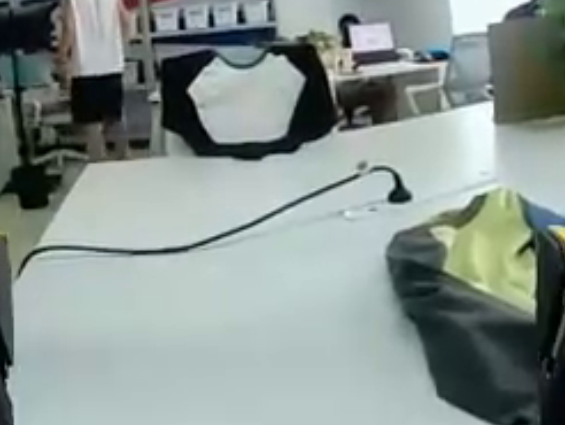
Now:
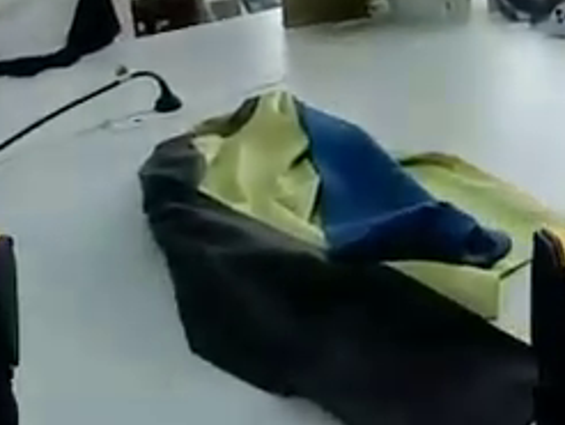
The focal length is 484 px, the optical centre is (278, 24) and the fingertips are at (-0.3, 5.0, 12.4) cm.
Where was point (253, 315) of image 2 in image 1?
[496, 369]
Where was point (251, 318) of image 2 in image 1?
[494, 371]
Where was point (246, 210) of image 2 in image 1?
[484, 288]
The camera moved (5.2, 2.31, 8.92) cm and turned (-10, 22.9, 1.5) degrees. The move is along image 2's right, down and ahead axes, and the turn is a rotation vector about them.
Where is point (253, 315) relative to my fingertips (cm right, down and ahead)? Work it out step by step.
In image 1: (496, 369)
Lens distortion: too large to triangulate
Estimated depth ≈ 22.8 cm
Right of the camera ≈ -1.4 cm
Down from the camera ≈ 15.9 cm
From the fingertips = (right, down, depth) - fingertips = (-1.4, 15.9, 22.8) - (-0.3, 5.0, 12.4) = (-1.1, 10.9, 10.4) cm
If I closed now, would that point be between the fingertips? no
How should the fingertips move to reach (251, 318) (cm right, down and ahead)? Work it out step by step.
In image 1: (494, 371)
Lens distortion: too large to triangulate
Estimated depth ≈ 22.7 cm
Right of the camera ≈ -1.5 cm
Down from the camera ≈ 16.0 cm
From the fingertips = (right, down, depth) - fingertips = (-1.5, 16.0, 22.7) - (-0.3, 5.0, 12.4) = (-1.2, 11.0, 10.3) cm
If I closed now, would that point be between the fingertips? no
